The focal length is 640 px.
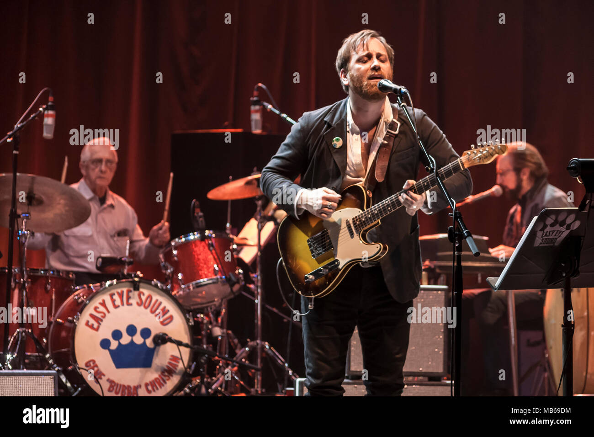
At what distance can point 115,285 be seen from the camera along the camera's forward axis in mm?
4637

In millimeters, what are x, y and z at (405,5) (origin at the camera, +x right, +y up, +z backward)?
(991, 1952, -5910)

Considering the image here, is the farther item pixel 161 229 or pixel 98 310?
pixel 161 229

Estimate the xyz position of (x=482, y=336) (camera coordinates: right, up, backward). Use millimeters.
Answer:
(1557, -986, -5398)

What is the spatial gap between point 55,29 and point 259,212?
2659 mm

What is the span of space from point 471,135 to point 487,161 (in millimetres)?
3167

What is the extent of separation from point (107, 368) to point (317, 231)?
93.3 inches

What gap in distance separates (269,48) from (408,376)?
3.37 m

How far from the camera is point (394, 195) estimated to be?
110 inches

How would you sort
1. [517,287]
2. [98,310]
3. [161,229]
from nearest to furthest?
[517,287]
[98,310]
[161,229]

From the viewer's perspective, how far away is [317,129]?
2932 millimetres

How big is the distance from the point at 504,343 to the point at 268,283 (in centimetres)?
204

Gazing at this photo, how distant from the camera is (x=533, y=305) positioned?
17.0 ft

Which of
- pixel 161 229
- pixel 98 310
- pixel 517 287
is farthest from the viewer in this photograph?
pixel 161 229

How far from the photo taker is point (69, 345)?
465cm

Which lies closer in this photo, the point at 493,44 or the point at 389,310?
the point at 389,310

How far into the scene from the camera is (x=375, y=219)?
2.85 metres

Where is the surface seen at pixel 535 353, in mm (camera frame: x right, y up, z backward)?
(1995, -1128, -5383)

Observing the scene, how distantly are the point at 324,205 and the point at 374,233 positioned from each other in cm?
30

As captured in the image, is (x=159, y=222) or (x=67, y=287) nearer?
(x=67, y=287)

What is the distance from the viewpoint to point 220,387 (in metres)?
5.07

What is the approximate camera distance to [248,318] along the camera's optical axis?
560cm

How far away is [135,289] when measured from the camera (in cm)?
466
